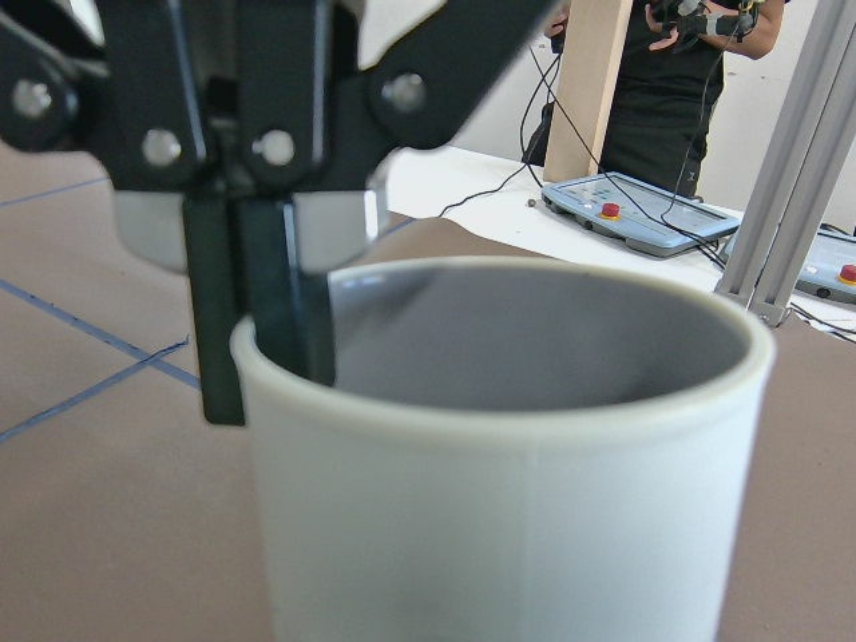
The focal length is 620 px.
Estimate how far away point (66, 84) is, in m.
0.104
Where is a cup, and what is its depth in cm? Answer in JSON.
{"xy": [518, 467], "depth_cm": 7.7}
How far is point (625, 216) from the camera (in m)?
1.065
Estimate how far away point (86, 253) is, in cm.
64.9
